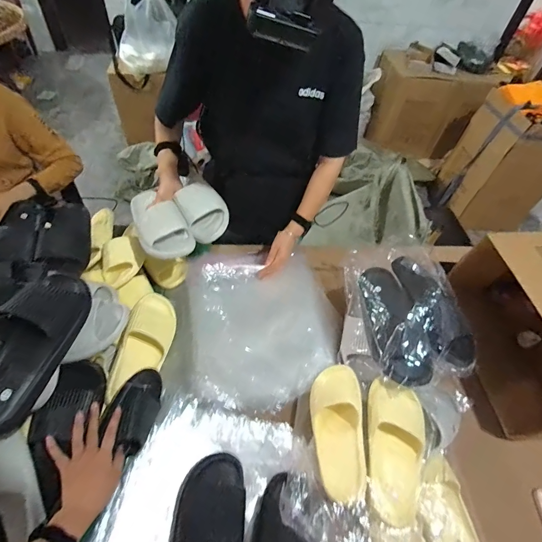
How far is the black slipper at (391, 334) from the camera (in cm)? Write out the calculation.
Edge pixels: (373, 266), (413, 386)
Actual size parallel to the image plane ~ 26.8 cm
Apparent size = sqrt((413 - 373)**2 + (386 - 266)**2) = 126 px
Focal length ~ 330 px
Distance from the camera = focal length * actual size / apparent size = 330 * 26.8 / 126 = 70.2 cm
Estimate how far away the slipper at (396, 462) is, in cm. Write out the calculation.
Edge pixels: (395, 384), (395, 527)
Actual size parallel to the image plane ~ 25.9 cm
Apparent size = 527 - 384 = 143 px
Distance from the camera = focal length * actual size / apparent size = 330 * 25.9 / 143 = 59.8 cm
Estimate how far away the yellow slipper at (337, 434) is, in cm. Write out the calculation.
Edge pixels: (335, 364), (344, 504)
Actual size parallel to the image plane ~ 27.7 cm
Apparent size = sqrt((344 - 335)**2 + (504 - 364)**2) = 140 px
Distance from the camera = focal length * actual size / apparent size = 330 * 27.7 / 140 = 65.3 cm
